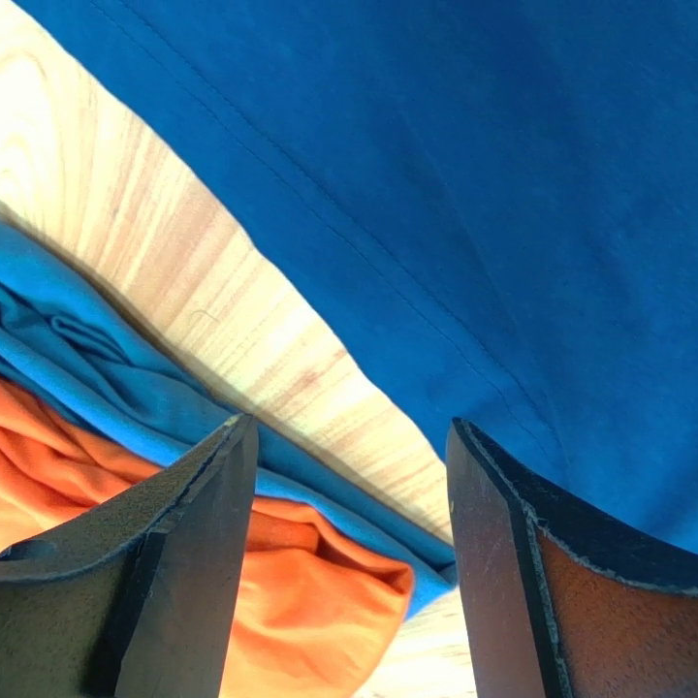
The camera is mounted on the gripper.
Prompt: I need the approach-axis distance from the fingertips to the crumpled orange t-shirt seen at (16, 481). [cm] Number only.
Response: 2.4

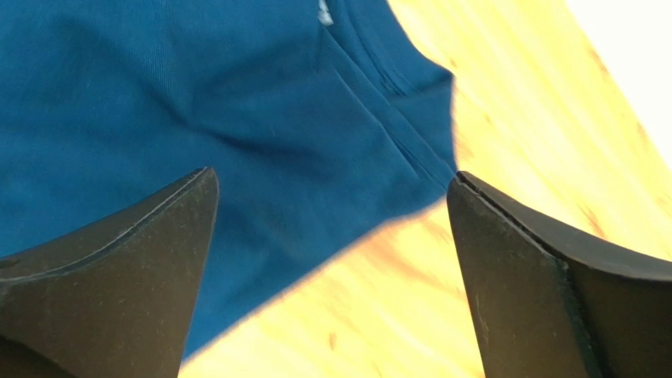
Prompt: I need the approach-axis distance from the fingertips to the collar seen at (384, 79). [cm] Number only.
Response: 9.2

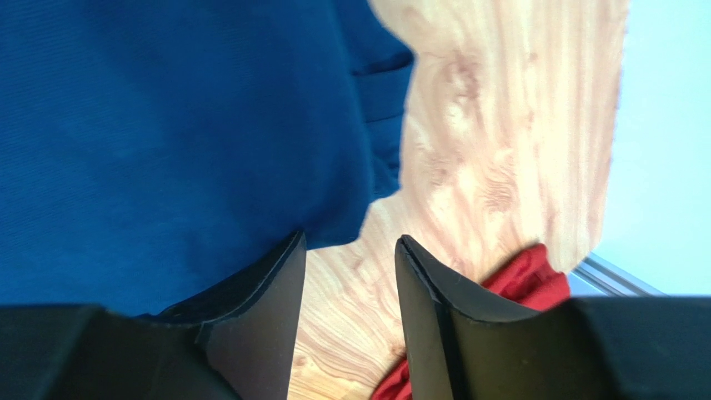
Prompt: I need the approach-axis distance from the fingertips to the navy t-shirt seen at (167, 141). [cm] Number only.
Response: 1.5

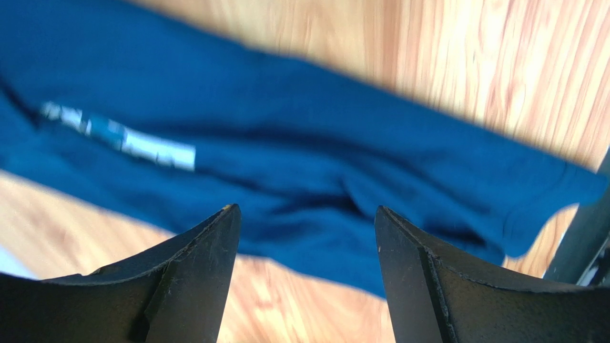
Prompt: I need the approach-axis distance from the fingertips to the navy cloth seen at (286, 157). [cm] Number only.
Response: 7.9

